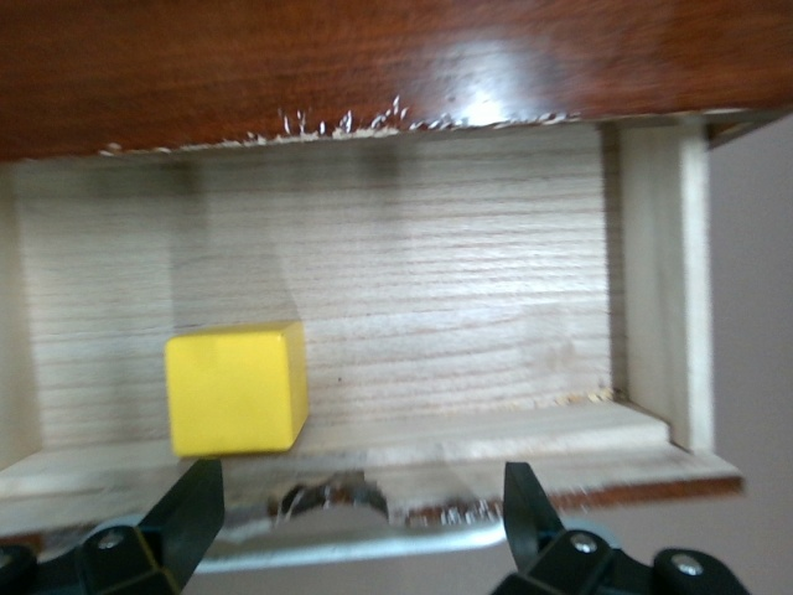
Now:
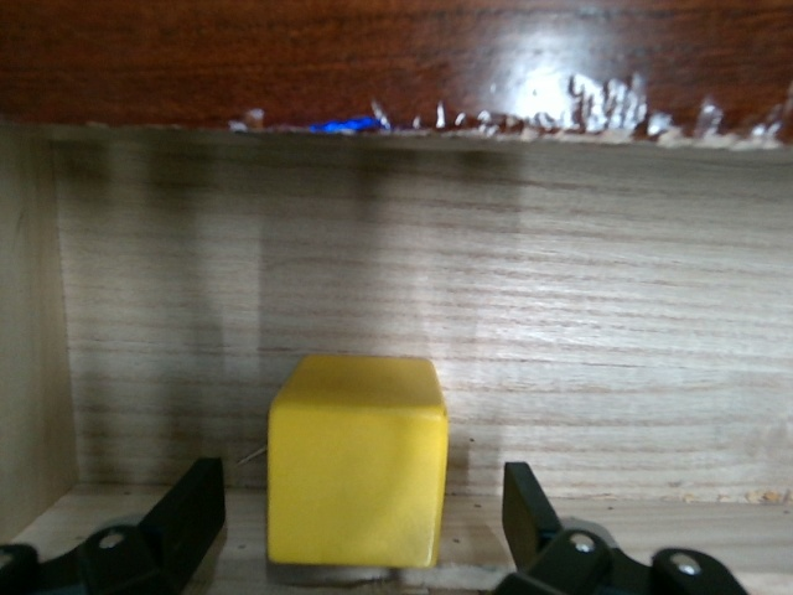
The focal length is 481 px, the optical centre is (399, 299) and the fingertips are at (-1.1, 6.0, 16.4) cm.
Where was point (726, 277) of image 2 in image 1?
[504, 237]
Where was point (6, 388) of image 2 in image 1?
out of view
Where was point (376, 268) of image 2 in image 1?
[252, 259]
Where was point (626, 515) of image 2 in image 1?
[460, 421]
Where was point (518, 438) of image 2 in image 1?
[374, 374]
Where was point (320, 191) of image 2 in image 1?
[207, 209]
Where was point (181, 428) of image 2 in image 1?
[121, 394]
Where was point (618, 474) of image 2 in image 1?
[455, 394]
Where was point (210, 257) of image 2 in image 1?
[133, 264]
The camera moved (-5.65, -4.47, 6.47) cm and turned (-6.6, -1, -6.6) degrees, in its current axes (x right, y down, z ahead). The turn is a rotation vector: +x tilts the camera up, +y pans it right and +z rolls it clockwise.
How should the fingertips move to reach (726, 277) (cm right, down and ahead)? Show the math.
Same point in image 1: (504, 237)
Lens distortion: small
Without the rotation = (504, 237) rotated by (6.6, 1, 6.6) degrees = (525, 193)
Disparity in x = 525 - 726 = -201 px
Pixels from centre = 525 - 399 = 126 px
Depth = (focal length * move right - pixels from centre * move ahead) / disparity = (481 * (-5.65) - 126 * 6.47) / (-201) = (-2717.65 - 815.22) / (-201) = -3532.87 / (-201) = 17.6 cm
Right of the camera = (x - centre x) * depth / focal length = (726 - 399) * 17.6 / 481 = 12.0 cm
Down from the camera = (y - centre y) * depth / focal length = (277 - 299) * 17.6 / 481 = -0.8 cm
From the fingertips = (right, down, depth) - fingertips = (12.0, -0.8, 17.6) - (-1.1, 6.0, 16.4) = (13.1, -6.8, 1.2) cm
Between the fingers? no
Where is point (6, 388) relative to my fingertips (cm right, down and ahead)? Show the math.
Same point in image 1: out of view, so can't triangulate
Depth: about 14.6 cm
Right of the camera: about -12.1 cm
Down from the camera: about 2.7 cm
From the fingertips = (right, down, depth) - fingertips = (-12.1, 2.7, 14.6) - (-1.1, 6.0, 16.4) = (-11.0, -3.3, -1.8) cm
Between the fingers? no
